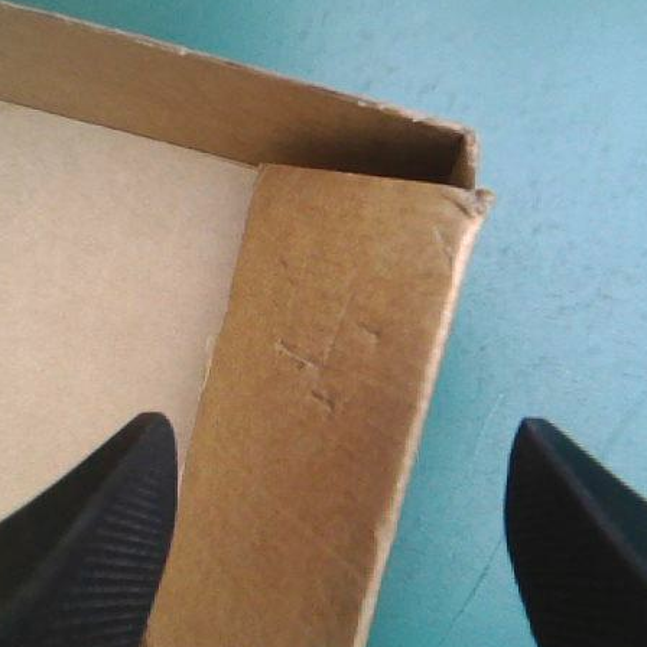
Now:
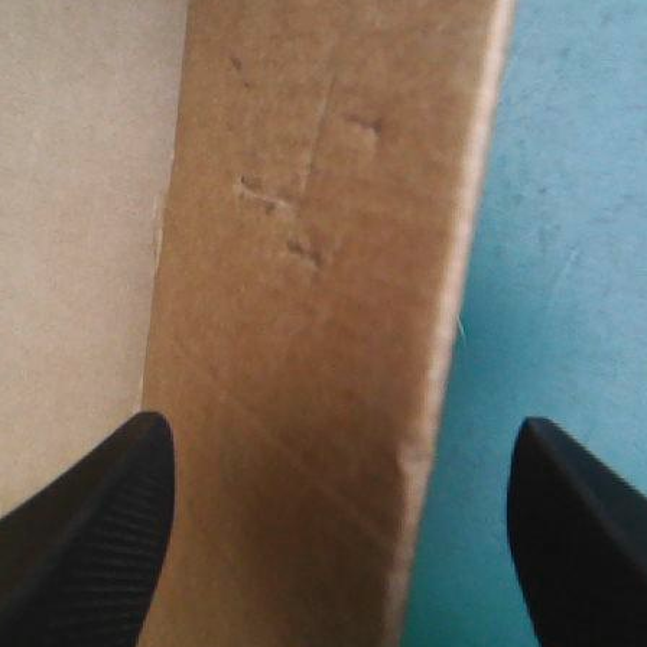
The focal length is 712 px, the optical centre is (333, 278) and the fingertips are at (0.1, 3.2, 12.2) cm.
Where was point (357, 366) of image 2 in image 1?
[353, 476]
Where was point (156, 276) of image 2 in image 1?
[203, 393]
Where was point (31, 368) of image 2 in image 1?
[77, 452]
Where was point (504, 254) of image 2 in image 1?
[452, 393]
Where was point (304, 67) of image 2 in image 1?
[333, 283]
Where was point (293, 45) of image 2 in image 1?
[326, 267]
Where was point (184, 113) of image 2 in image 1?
[238, 282]
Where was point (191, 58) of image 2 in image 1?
[247, 246]
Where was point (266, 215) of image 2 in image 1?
[298, 370]
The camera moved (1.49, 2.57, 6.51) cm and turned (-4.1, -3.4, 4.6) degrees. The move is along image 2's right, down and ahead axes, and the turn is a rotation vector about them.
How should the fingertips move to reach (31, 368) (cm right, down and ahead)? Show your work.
Same point in image 1: (77, 452)
Lens distortion: small
Corrected for the turn = (77, 452) rotated by (4.1, 3.4, -4.6) degrees = (139, 414)
Parallax in x = 139 - 31 = 108 px
Pixels from centre = 139 - 333 = -194 px
Depth = (focal length · move right - pixels from centre · move ahead) / parallax = (712 · 1.49 - (-194) · 6.51) / 108 = (1060.88 - (-1262.94)) / 108 = 2323.82 / 108 = 21.5 cm
Right of the camera = (x - centre x) · depth / focal length = (31 - 333) · 21.5 / 712 = -9.1 cm
Down from the camera = (y - centre y) · depth / focal length = (368 - 278) · 21.5 / 712 = 2.7 cm
Offset = (right, down, depth) - fingertips = (-9.1, 2.7, 21.5) - (0.1, 3.2, 12.2) = (-9.2, -0.5, 9.3) cm
Is that point where the fingertips would close? no
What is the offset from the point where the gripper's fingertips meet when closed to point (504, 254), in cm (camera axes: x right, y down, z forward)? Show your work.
Same point in image 1: (452, 393)
Lens distortion: small
Corrected for the turn = (452, 393) rotated by (4.1, 3.4, -4.6) degrees = (502, 331)
Parallax in y = 331 - 254 = 77 px
Pixels from centre = 331 - 278 = 53 px
Depth = (focal length · move down - pixels from centre · move ahead) / parallax = (712 · 2.57 - 53 · 6.51) / 77 = (1829.84 - 345.03) / 77 = 1484.81 / 77 = 19.3 cm
Right of the camera = (x - centre x) · depth / focal length = (504 - 333) · 19.3 / 712 = 4.6 cm
Down from the camera = (y - centre y) · depth / focal length = (254 - 278) · 19.3 / 712 = -0.7 cm
Offset = (right, down, depth) - fingertips = (4.6, -0.7, 19.3) - (0.1, 3.2, 12.2) = (4.5, -3.9, 7.1) cm
Is that point where the fingertips would close? no
